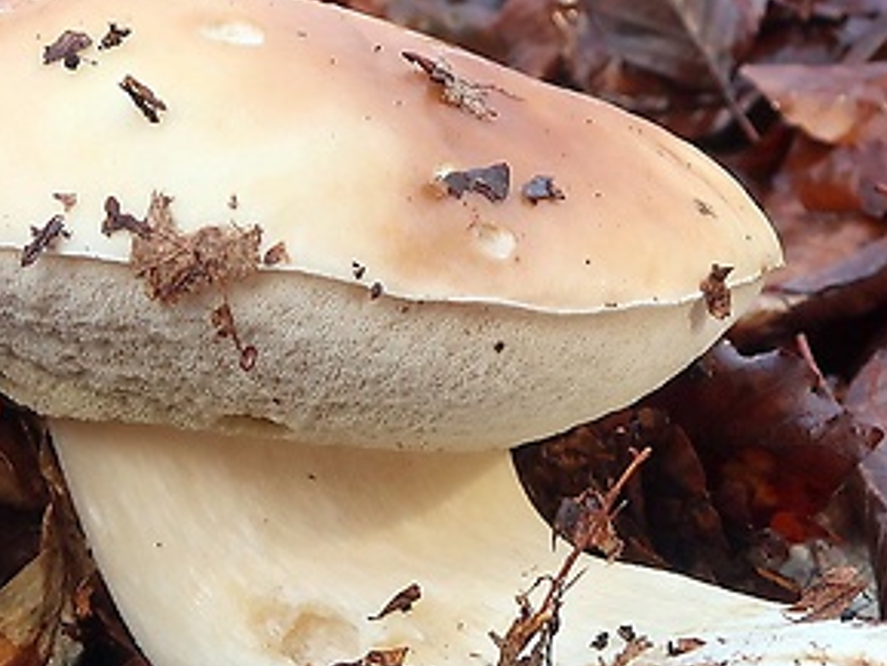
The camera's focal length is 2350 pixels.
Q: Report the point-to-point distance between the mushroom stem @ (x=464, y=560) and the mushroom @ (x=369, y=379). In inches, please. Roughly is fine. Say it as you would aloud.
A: Two inches
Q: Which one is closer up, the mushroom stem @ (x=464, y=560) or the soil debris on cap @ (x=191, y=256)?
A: The soil debris on cap
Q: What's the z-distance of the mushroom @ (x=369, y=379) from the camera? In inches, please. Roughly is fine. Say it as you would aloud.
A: Eleven inches
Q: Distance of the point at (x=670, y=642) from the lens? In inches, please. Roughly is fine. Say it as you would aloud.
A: Twelve inches
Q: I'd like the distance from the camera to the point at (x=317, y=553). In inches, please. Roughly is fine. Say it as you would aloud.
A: Twelve inches
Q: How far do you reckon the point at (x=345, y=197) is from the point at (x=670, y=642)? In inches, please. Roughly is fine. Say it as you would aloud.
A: Three inches
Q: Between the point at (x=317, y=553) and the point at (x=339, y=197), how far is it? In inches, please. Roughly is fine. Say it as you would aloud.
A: Two inches
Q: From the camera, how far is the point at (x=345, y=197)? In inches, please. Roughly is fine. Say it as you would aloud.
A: Ten inches
